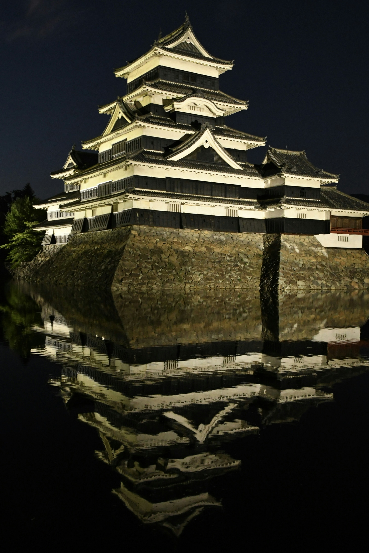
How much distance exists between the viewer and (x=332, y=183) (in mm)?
46009

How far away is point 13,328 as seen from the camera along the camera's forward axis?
684 inches

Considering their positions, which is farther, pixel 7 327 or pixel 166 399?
pixel 7 327

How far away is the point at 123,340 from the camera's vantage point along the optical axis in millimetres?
14737

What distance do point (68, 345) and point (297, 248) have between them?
94.6 ft

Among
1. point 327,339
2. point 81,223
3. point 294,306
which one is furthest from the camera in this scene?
point 81,223

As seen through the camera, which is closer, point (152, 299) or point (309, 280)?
point (152, 299)

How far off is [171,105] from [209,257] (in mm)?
13387

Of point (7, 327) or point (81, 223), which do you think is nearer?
point (7, 327)

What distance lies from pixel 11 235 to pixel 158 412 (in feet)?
188

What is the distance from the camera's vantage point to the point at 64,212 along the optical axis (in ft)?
165

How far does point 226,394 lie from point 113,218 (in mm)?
30381

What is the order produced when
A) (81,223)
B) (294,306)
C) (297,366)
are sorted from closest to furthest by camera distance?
(297,366) → (294,306) → (81,223)

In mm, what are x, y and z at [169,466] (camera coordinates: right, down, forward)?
(-190, 2336, 6047)

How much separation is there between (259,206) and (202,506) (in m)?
37.2

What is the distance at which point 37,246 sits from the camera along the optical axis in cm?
5690

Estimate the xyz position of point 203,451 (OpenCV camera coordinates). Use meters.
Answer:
(0.26, 2.34, 6.57)

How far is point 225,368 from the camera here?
11160 mm

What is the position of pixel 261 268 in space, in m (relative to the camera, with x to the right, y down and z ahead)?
(6.26, -0.65, 38.91)

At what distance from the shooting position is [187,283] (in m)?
34.0

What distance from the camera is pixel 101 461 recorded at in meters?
6.25

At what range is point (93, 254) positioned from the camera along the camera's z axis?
3756 cm

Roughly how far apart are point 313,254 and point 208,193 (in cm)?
1037
